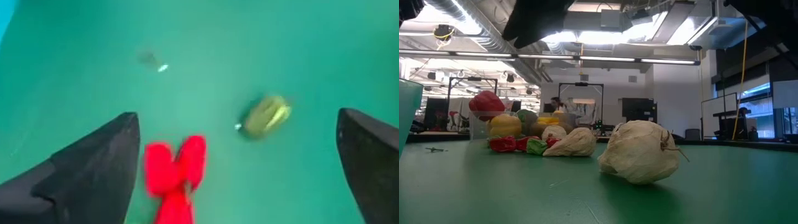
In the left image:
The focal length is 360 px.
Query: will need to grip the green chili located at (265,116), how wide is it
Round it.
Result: I'd put it at 2 cm.
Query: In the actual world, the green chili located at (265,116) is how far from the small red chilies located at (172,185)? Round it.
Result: Roughly 9 cm.
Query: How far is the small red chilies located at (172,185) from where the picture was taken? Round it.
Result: The camera is 25 cm from the small red chilies located at (172,185).
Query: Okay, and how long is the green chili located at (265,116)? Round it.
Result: close to 4 cm
